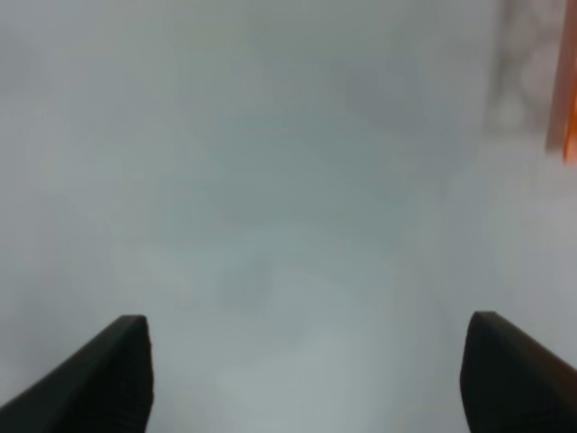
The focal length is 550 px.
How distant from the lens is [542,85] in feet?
0.94

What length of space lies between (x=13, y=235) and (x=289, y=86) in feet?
0.53

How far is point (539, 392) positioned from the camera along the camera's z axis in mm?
91

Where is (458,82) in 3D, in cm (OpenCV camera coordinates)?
(8.4, -7.0, 28.0)

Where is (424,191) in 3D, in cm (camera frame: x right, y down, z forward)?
(7.2, -1.6, 30.1)

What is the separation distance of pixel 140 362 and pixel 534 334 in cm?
30.1

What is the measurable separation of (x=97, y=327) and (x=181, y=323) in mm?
46

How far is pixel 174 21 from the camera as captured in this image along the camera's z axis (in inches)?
9.96

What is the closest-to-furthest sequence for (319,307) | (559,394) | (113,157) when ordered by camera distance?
(559,394) → (113,157) → (319,307)

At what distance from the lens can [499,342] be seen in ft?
0.34

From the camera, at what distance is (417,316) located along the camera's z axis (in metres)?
0.33

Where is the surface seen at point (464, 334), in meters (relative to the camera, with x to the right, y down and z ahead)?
(0.107, 0.071, 0.342)

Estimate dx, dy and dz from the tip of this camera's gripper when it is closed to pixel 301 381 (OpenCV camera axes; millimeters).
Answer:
(2, 70, 217)

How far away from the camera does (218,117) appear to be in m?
0.27

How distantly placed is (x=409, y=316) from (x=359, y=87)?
14.2cm

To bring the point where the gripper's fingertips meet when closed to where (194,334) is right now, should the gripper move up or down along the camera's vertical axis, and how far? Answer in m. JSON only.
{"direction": "down", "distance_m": 0.036}

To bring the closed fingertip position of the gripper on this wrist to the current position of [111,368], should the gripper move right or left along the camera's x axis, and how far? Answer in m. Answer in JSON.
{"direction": "left", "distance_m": 0.036}

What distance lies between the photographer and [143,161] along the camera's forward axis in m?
0.28

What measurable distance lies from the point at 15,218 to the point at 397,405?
253mm

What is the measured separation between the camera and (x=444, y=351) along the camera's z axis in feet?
1.13

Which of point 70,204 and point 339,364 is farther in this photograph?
point 339,364

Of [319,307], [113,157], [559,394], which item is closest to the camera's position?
[559,394]

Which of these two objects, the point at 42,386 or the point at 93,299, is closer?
the point at 42,386

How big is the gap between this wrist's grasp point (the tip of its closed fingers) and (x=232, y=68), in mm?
177

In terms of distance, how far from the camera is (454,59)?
27.5 centimetres

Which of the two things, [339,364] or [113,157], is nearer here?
[113,157]

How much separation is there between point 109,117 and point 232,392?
17.9cm
